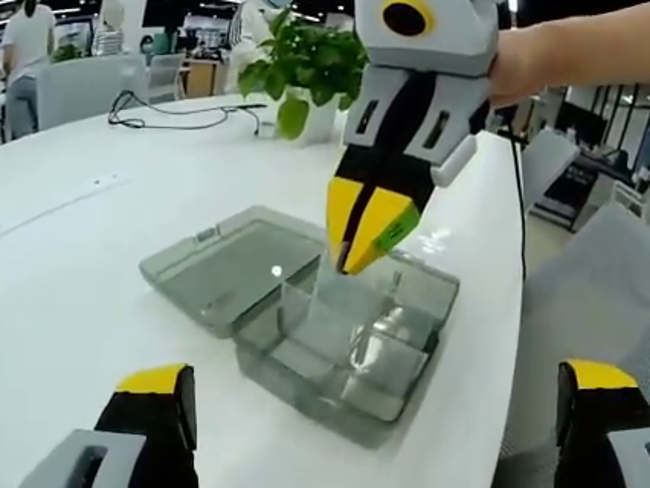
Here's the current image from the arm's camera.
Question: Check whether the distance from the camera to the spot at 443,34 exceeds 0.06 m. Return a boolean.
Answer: true

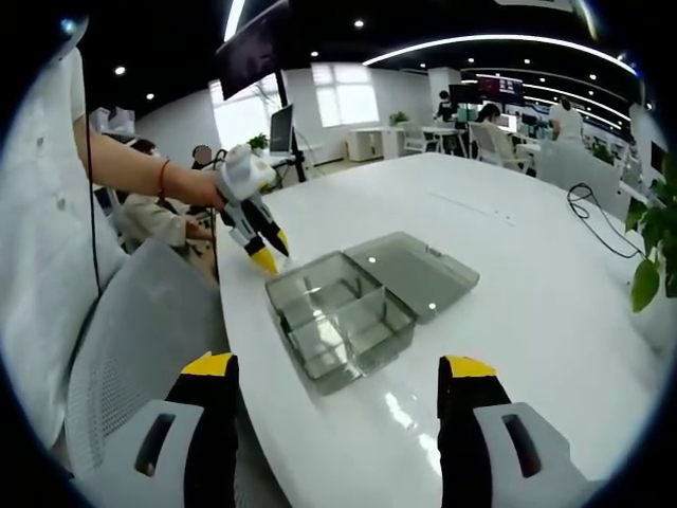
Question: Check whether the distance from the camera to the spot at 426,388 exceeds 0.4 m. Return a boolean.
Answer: false

